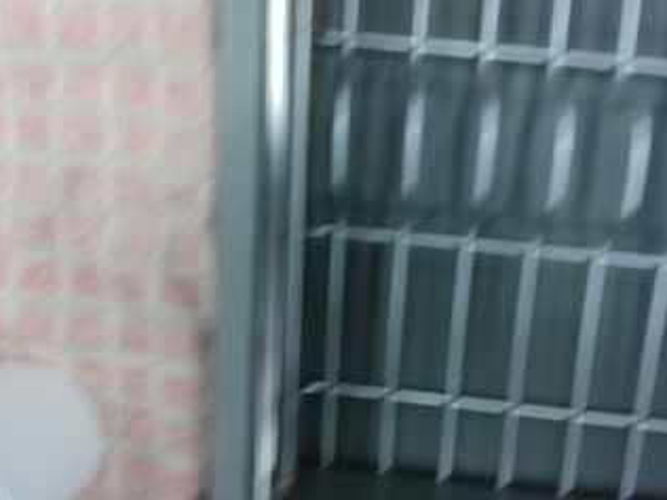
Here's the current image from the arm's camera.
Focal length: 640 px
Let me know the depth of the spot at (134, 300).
27.4 centimeters

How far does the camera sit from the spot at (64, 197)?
27.4 centimeters

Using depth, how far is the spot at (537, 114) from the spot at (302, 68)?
11.9 centimeters

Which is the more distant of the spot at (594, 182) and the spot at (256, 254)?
the spot at (594, 182)

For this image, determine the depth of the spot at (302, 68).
26.6 centimeters

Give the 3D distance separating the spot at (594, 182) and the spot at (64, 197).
24.3 centimeters

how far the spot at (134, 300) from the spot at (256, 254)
6.5 centimeters

